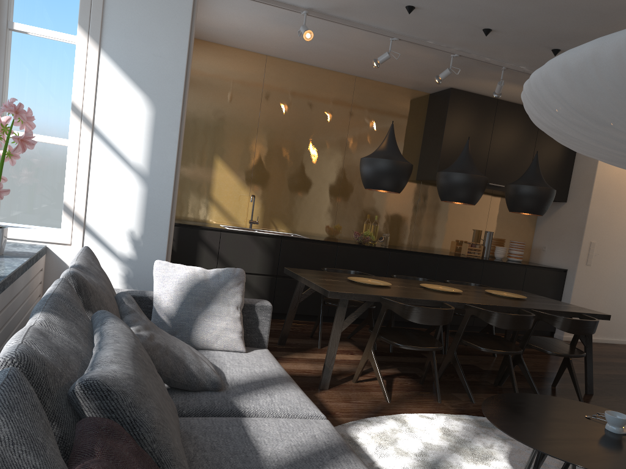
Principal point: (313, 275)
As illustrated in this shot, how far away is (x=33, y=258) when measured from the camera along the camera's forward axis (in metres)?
2.51

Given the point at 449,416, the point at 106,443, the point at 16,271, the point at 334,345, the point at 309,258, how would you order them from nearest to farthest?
the point at 106,443 < the point at 16,271 < the point at 449,416 < the point at 334,345 < the point at 309,258

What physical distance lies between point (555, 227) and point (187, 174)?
4.74 meters

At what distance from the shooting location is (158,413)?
1185 millimetres

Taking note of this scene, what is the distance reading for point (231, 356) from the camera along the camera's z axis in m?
2.63

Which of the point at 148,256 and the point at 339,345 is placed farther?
the point at 339,345

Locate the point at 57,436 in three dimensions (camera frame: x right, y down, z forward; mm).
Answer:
(-467, 294, 986)

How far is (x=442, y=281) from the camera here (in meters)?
6.28

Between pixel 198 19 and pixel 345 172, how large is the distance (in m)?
2.31

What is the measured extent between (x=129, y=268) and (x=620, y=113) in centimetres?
257

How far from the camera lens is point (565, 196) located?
22.8 feet

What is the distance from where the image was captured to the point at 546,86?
1359 millimetres

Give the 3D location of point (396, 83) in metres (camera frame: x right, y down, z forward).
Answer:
(0.98, -2.26, 6.38)

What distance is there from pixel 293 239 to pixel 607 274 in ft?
13.6

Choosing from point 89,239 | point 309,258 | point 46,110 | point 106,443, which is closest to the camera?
point 106,443

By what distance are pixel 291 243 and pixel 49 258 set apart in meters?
2.94

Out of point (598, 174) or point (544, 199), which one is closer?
point (544, 199)

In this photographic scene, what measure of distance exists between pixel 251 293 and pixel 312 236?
3.54ft

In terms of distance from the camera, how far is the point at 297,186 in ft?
20.5

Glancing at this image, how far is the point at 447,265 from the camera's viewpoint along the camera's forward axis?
6262mm

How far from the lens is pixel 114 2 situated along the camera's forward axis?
2.84 meters

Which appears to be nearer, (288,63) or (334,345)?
(334,345)

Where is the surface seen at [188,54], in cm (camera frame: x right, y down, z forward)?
(-72, -128, 313)
